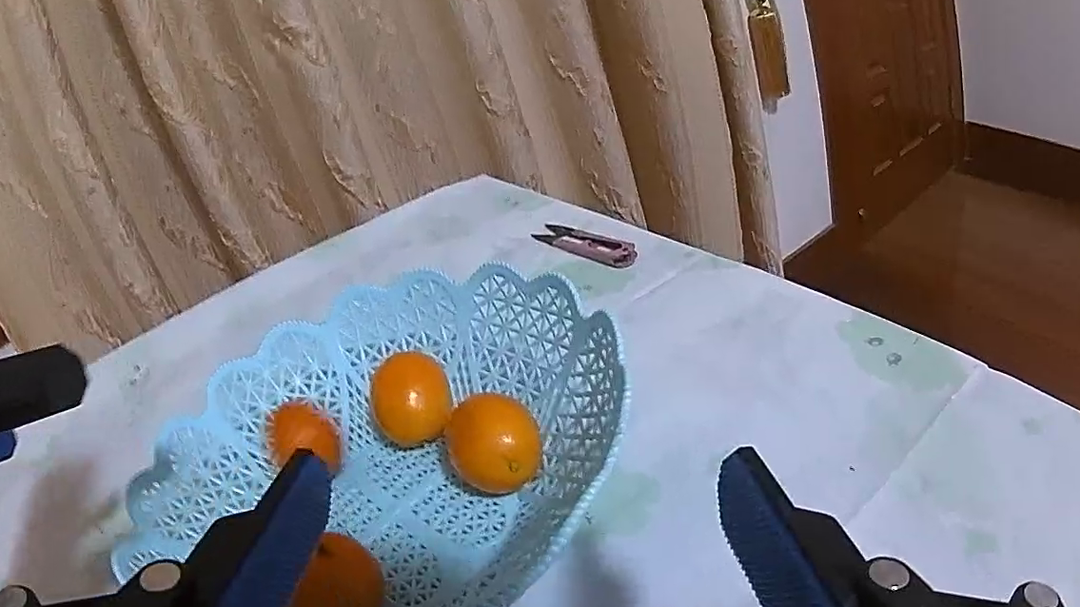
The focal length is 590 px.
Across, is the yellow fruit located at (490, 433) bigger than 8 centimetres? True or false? False
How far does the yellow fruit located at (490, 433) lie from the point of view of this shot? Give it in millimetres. 210 millimetres
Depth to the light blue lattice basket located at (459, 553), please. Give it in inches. 7.9 inches
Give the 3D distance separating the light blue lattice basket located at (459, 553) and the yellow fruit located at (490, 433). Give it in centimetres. 4.7 centimetres
